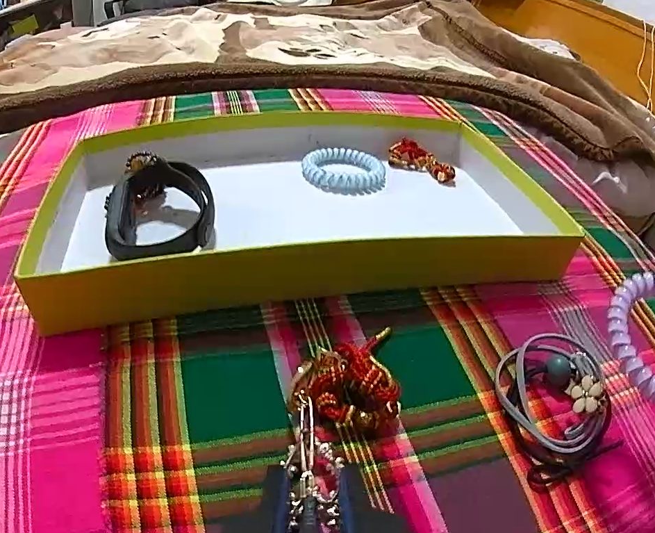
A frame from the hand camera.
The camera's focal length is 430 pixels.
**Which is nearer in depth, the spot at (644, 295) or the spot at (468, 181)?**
The spot at (644, 295).

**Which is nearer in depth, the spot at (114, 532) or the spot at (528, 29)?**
The spot at (114, 532).

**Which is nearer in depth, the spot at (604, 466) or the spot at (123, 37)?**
The spot at (604, 466).

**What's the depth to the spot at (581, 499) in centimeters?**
12.5 centimetres.

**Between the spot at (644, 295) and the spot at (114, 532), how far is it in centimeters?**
20.4 centimetres.

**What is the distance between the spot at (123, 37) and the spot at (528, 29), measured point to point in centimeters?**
149.9 centimetres.

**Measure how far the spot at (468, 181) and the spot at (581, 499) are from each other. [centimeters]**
23.2 centimetres.

